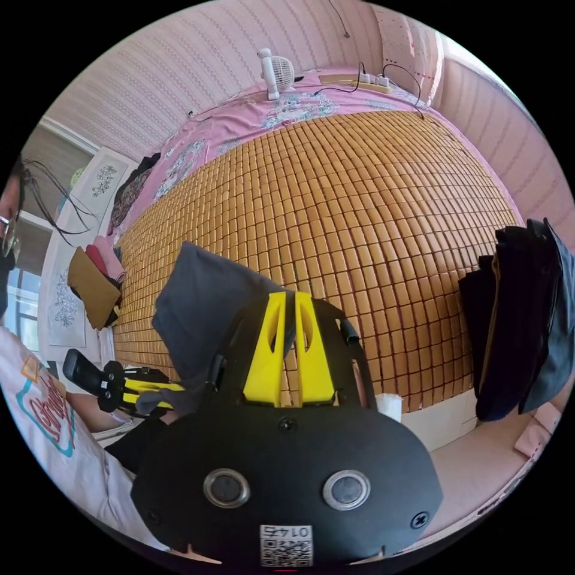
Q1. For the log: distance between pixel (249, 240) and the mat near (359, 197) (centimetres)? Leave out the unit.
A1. 23.1

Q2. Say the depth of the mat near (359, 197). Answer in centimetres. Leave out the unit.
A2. 26.8

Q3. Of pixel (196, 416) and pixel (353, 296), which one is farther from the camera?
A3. pixel (353, 296)

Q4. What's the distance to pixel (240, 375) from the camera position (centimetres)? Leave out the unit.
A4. 6.4

